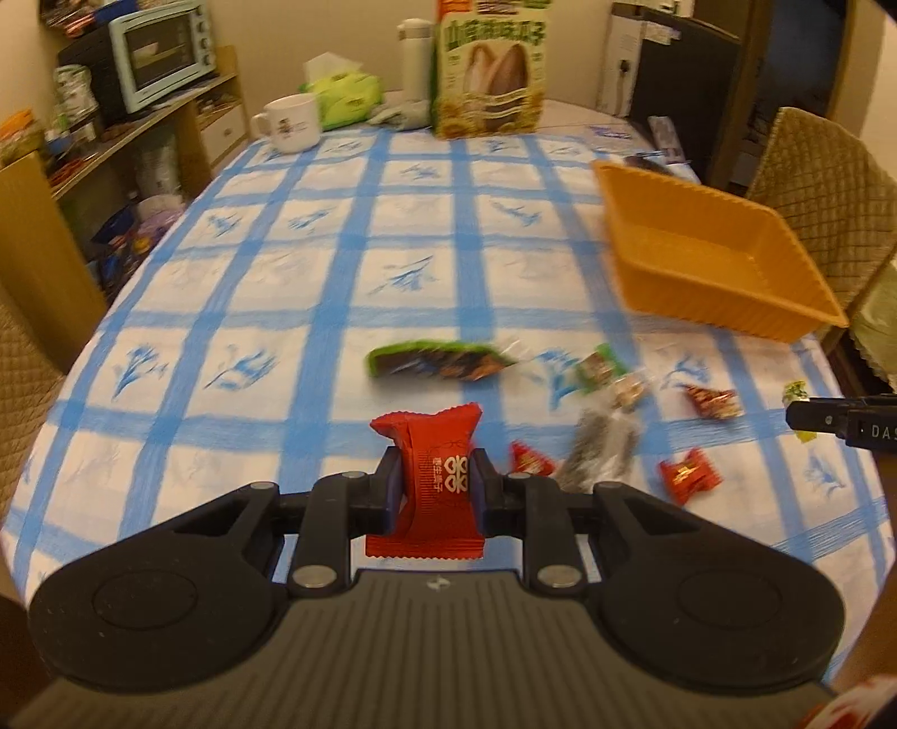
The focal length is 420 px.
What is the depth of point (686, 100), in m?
0.81
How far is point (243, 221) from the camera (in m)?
0.45
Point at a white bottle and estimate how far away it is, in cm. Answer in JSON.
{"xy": [413, 58], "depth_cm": 66.4}
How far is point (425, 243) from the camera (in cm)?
41.0
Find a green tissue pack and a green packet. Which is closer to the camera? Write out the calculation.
Green tissue pack: at (342, 97), depth ≈ 62.3 cm
Green packet: at (438, 361), depth ≈ 28.1 cm
Compare the depths: 28.1 < 62.3
Answer: green packet
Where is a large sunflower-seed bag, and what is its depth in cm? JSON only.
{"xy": [488, 73], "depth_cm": 53.2}
